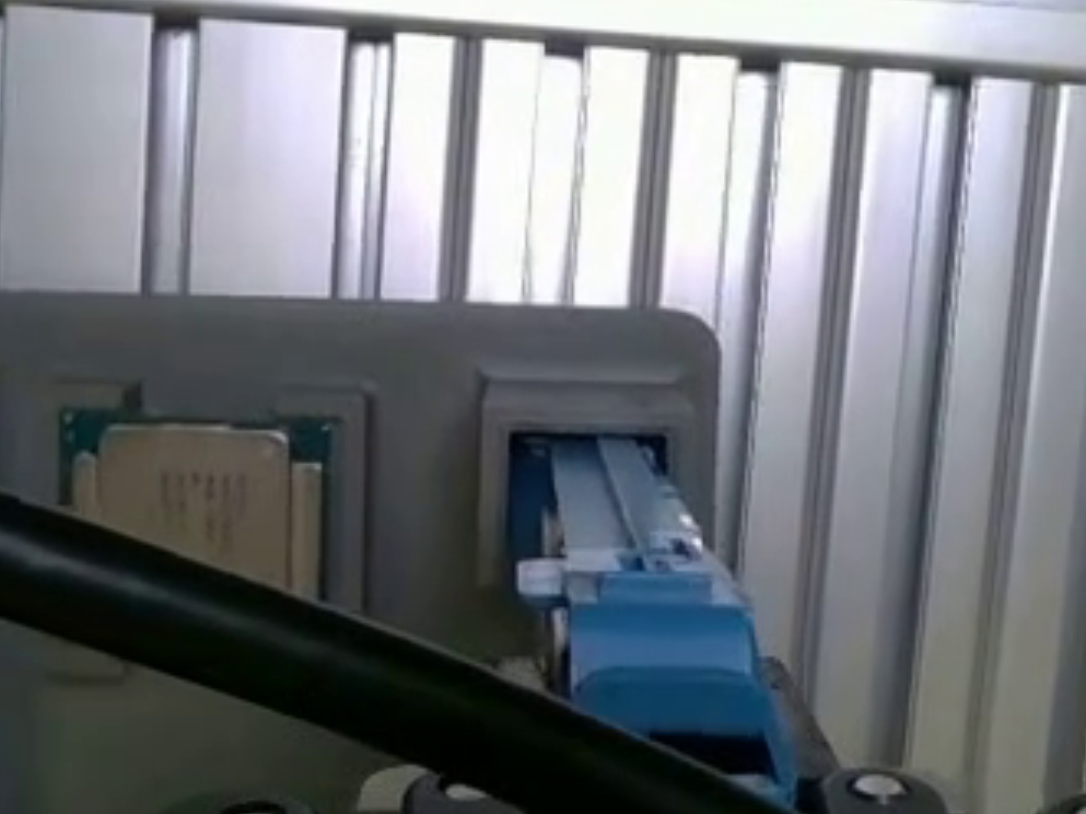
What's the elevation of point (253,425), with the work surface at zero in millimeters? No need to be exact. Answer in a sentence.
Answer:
Relative to the work surface, the height of point (253,425) is 18 mm.
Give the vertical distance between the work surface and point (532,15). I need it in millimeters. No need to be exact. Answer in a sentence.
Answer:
Point (532,15) is 0 mm above the work surface.
